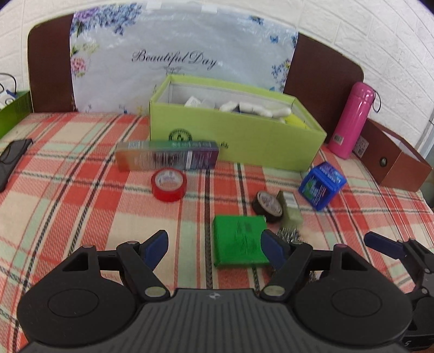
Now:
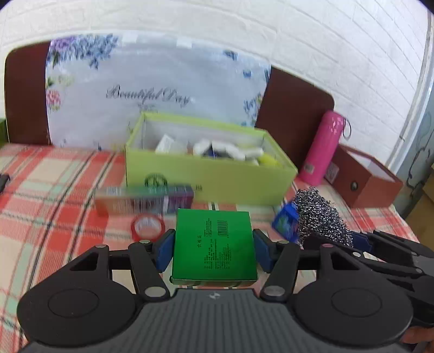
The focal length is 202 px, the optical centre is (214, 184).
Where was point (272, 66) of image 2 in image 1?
[299, 33]
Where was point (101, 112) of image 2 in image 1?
[127, 76]
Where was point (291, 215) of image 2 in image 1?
[319, 178]
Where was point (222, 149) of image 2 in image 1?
[249, 109]
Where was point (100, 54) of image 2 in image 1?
[125, 20]
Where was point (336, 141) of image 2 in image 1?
[366, 113]
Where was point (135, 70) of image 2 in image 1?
[161, 35]
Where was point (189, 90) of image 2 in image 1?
[215, 53]
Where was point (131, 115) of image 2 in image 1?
[158, 78]
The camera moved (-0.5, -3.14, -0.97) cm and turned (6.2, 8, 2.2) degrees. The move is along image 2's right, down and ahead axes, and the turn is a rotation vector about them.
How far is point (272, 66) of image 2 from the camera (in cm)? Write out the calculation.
Same point in image 1: (299, 33)
Lens distortion: too large to triangulate
Depth ≈ 36.6 cm
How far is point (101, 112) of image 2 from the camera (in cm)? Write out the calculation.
Same point in image 1: (127, 76)
Lens distortion: too large to triangulate
Depth ≈ 35.7 cm
